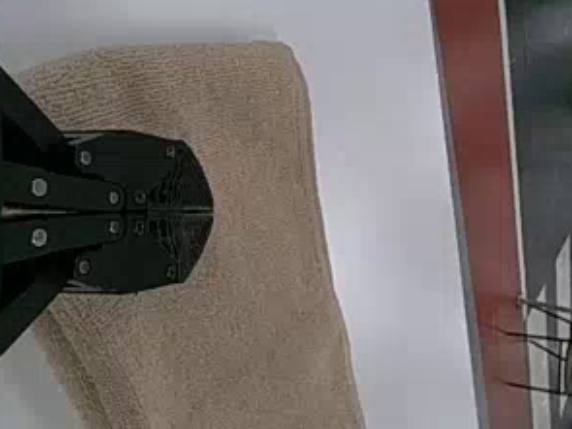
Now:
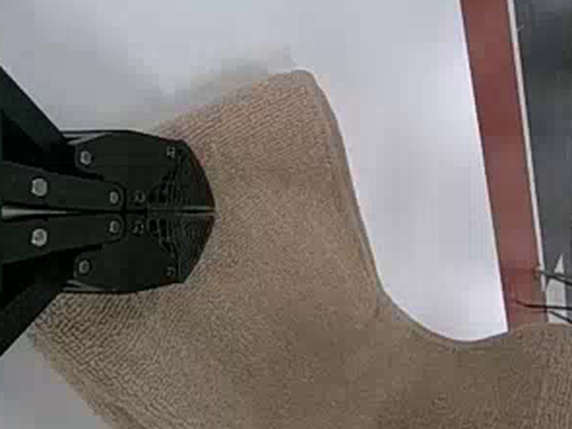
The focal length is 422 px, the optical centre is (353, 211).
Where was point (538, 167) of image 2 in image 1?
[524, 197]
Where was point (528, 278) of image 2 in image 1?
[509, 306]
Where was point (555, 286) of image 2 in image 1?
[536, 315]
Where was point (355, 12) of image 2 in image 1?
[323, 30]
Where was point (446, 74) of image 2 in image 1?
[413, 95]
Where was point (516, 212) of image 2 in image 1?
[501, 239]
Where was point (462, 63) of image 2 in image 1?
[430, 85]
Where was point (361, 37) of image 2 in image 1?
[328, 54]
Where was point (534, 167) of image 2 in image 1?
[520, 197]
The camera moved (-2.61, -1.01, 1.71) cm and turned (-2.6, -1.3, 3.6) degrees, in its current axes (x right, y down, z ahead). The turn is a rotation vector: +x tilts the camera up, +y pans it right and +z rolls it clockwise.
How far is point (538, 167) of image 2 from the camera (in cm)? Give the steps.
Same point in image 1: (524, 197)
Lens distortion: small
Without the rotation = (524, 197) rotated by (2.6, 1.3, -3.6) degrees = (534, 166)
Shift in x = 534 - 538 = -4 px, too small to triangulate
Depth ~ 330.4 cm
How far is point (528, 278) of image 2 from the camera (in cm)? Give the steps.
Same point in image 1: (509, 306)
Lens distortion: small
Without the rotation = (509, 306) rotated by (2.6, 1.3, -3.6) degrees = (524, 277)
Shift in x = 524 - 528 = -4 px, too small to triangulate
Depth ~ 326.2 cm
